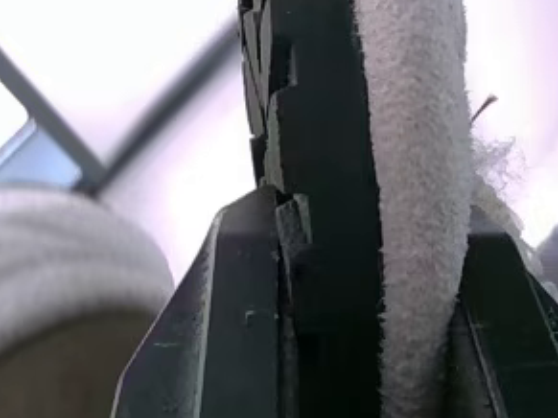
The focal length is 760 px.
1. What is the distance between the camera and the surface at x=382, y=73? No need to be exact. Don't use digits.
Seven centimetres.
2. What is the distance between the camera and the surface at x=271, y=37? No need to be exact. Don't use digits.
Eight centimetres.
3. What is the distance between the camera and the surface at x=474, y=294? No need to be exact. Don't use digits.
Seven centimetres.
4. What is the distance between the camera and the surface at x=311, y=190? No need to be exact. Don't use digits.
Seven centimetres.
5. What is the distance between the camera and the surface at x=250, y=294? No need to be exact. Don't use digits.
Seven centimetres.
